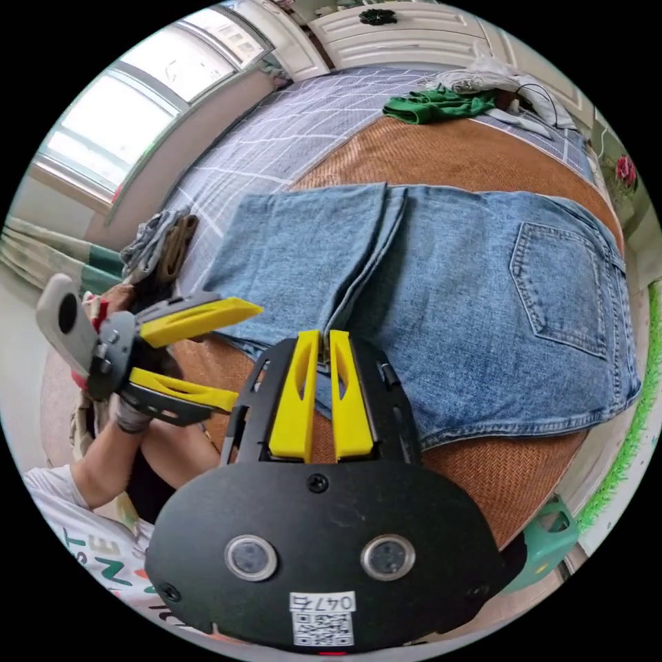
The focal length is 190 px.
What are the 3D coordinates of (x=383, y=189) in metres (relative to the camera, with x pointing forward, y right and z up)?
(0.248, 0.076, 0.232)

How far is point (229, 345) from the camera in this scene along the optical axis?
0.316 metres

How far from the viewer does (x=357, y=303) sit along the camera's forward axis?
23.7 cm

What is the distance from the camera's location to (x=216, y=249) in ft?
1.336

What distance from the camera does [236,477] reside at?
0.044m

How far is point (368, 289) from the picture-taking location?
235mm

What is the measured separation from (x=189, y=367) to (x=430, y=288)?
1.535 feet

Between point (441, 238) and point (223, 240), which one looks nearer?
point (441, 238)

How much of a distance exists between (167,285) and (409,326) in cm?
70.5

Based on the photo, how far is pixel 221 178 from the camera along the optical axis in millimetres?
569

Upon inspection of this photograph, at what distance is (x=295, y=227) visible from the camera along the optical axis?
310 millimetres

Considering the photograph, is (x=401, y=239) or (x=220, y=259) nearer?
(x=401, y=239)

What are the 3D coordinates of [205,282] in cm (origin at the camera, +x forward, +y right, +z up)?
(38.5, -30.2, 12.9)

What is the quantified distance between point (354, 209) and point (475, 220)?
18.3 centimetres

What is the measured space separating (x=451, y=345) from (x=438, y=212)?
0.187 metres

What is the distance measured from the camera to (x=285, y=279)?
0.960 feet

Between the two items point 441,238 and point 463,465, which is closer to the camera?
point 463,465

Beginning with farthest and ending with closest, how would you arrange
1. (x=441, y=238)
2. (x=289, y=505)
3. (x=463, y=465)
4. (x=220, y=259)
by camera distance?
(x=220, y=259) → (x=441, y=238) → (x=463, y=465) → (x=289, y=505)

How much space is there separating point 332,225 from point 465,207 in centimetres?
20.6

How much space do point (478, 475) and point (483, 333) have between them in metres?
0.159

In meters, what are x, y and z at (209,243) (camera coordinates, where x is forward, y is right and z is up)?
(0.433, -0.341, 0.259)

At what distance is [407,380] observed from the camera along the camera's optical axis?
0.653 ft

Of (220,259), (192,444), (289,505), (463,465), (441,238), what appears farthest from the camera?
(220,259)
